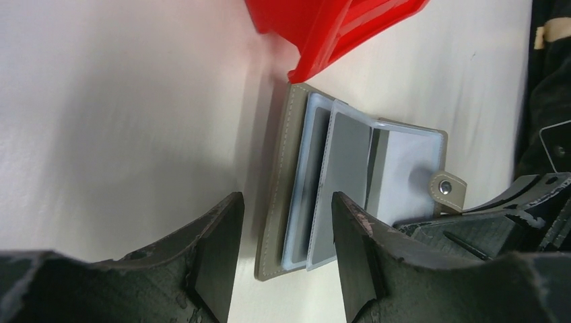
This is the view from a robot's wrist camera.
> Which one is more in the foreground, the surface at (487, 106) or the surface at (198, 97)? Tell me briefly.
It's the surface at (198, 97).
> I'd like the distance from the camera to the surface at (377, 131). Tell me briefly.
I'd say 201 millimeters.
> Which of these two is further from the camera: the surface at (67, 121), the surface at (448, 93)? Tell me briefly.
Probably the surface at (448, 93).
